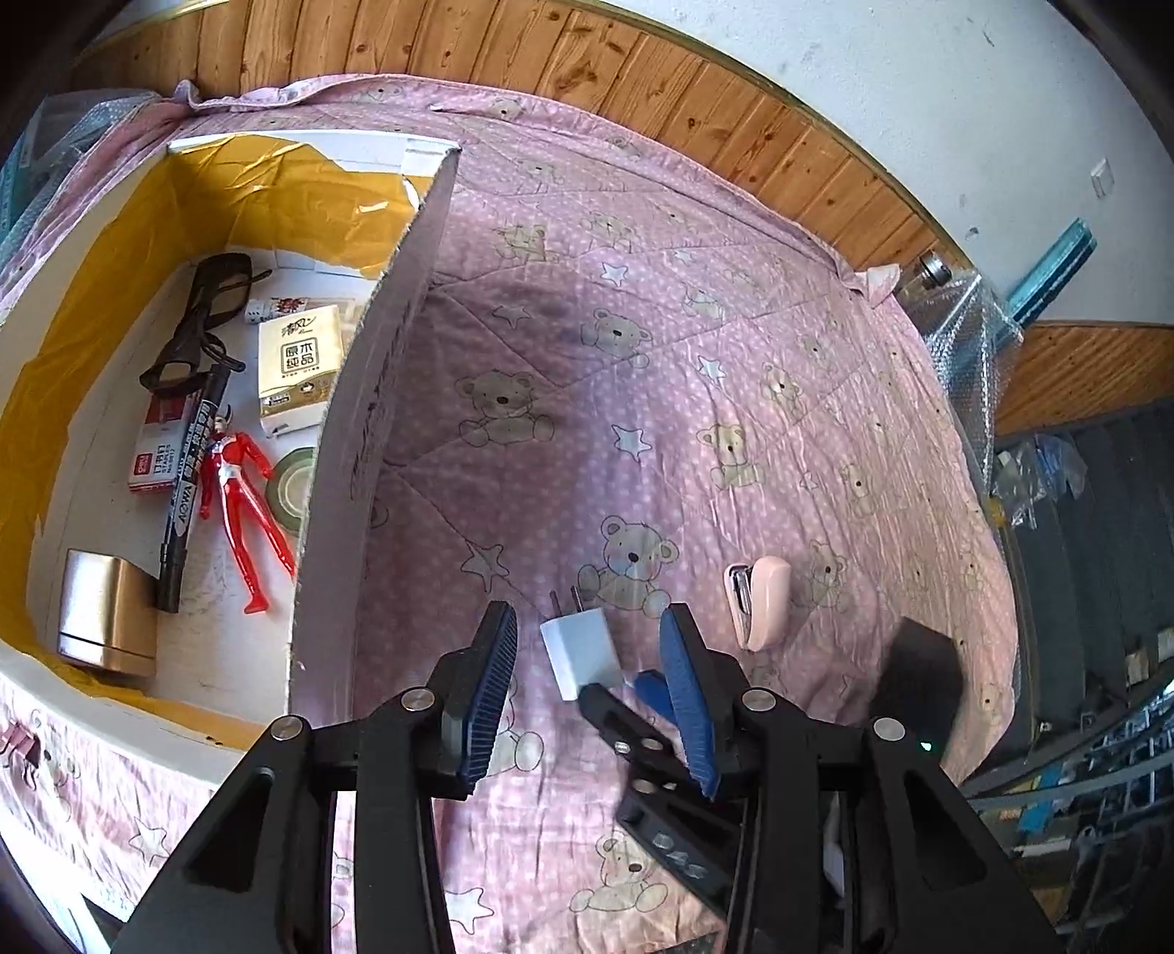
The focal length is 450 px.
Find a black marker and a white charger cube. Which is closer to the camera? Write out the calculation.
Black marker: at (221, 372), depth ≈ 18.3 cm
White charger cube: at (580, 647), depth ≈ 21.5 cm
Comparison: 18.3 < 21.5
Closer: black marker
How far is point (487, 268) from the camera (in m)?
0.323
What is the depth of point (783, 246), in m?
0.598
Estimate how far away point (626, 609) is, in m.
0.252
